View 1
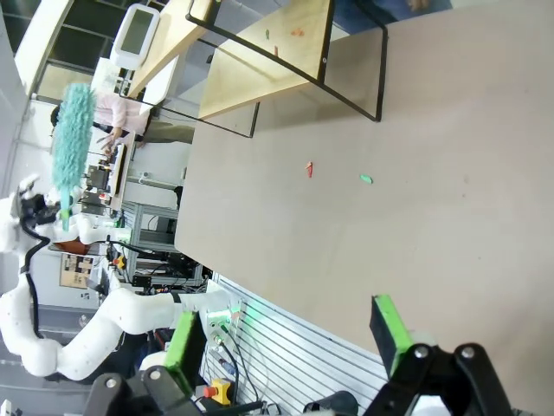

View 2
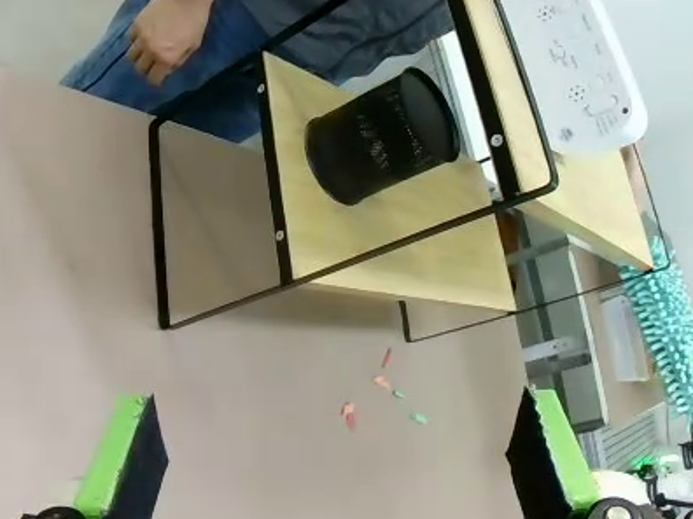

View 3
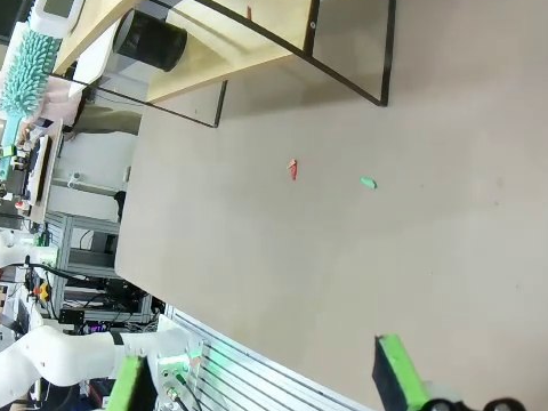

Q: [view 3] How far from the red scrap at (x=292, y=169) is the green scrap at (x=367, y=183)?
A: 0.143 m
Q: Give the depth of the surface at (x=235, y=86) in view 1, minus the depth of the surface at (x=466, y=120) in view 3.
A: 0.156 m
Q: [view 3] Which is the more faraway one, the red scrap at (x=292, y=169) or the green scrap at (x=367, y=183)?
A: the red scrap
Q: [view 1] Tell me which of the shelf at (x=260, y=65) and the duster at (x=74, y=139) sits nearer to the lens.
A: the shelf
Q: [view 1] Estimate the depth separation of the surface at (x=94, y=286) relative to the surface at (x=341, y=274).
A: 2.125 m
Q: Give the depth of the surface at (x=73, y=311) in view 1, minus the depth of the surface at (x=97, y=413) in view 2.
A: 4.155 m
